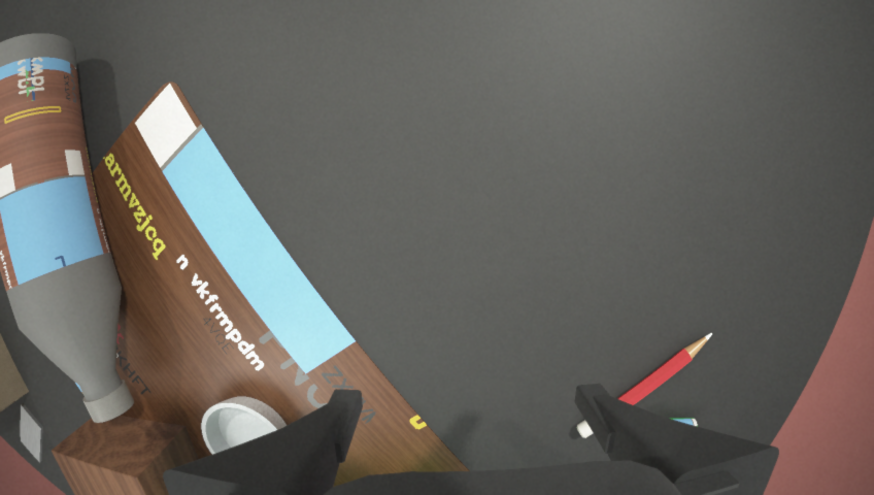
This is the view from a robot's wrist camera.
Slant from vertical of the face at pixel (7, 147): 58 degrees
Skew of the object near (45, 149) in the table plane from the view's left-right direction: 76 degrees
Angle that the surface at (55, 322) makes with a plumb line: 46 degrees
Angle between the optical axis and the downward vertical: 11 degrees
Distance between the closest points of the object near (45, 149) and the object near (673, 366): 10 inches
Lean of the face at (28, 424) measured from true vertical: 89 degrees
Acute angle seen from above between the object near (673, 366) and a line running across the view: 38 degrees
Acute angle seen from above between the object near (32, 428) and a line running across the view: 53 degrees
